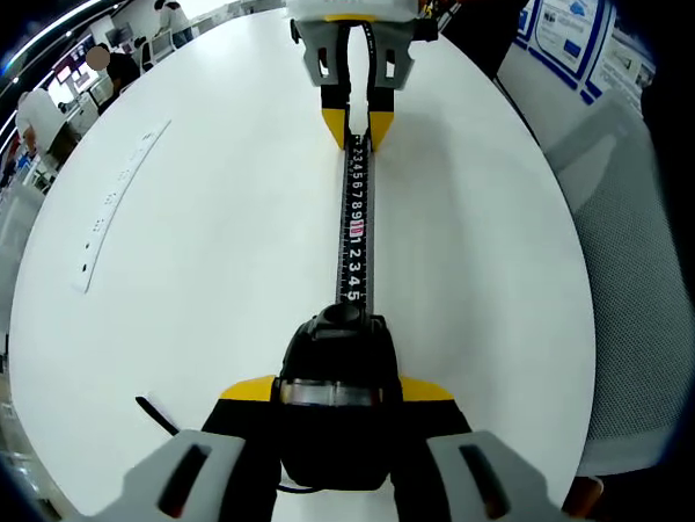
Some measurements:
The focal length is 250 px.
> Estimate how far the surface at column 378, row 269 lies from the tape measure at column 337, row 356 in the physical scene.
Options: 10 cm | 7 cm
10 cm
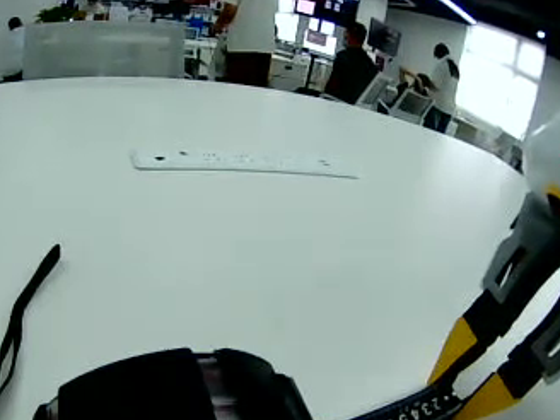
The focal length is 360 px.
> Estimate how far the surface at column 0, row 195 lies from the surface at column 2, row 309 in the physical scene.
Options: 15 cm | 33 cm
15 cm
